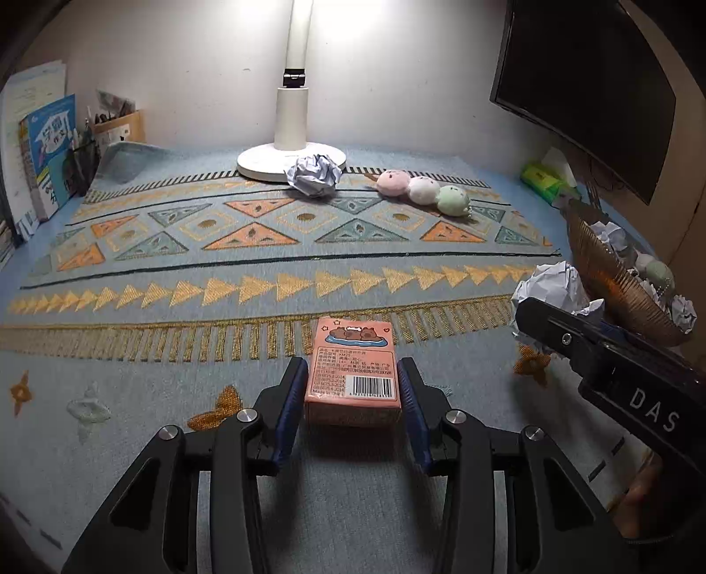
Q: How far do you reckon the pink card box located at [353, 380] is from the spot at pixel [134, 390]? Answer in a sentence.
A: The 3D distance between the pink card box located at [353, 380] and the spot at pixel [134, 390] comes to 5.1 inches.
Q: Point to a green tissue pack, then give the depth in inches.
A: [547, 181], 17.6 inches
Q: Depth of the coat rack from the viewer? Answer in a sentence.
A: The camera can't see the coat rack from here.
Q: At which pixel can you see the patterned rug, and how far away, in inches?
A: [265, 265], 7.9 inches
